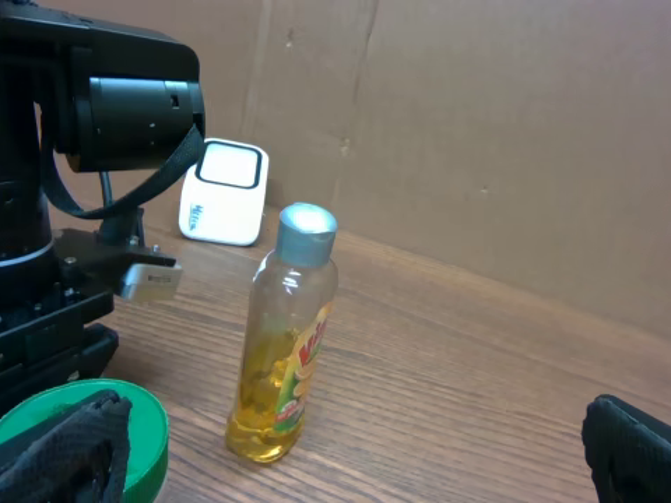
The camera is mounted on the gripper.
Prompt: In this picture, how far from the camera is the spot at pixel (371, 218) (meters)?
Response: 0.639

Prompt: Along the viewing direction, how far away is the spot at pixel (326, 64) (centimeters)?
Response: 57.9

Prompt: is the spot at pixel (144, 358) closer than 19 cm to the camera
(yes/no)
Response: No.

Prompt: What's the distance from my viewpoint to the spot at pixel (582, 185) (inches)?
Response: 21.3

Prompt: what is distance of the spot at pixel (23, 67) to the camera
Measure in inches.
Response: 7.4

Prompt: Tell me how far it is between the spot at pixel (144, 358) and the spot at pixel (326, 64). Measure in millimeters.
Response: 413

